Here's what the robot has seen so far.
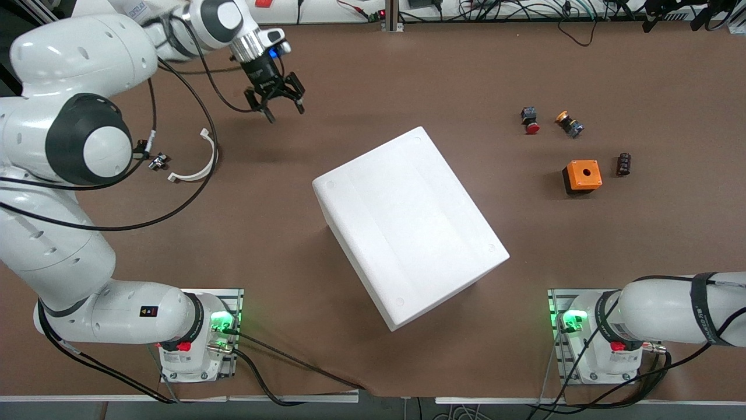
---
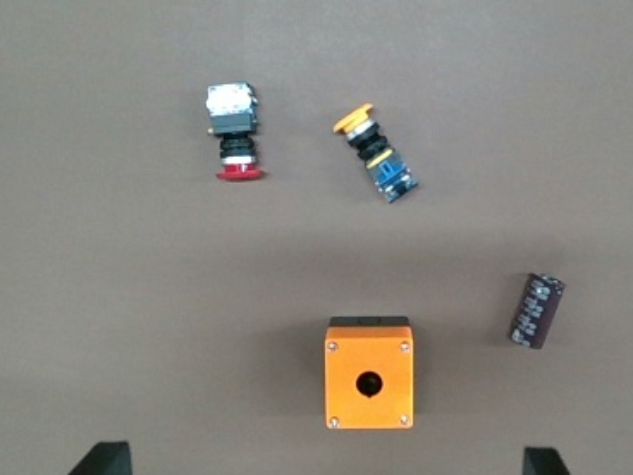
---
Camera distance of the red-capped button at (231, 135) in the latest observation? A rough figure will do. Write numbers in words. Fifty-six centimetres
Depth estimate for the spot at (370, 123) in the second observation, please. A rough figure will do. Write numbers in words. Fifty-four centimetres
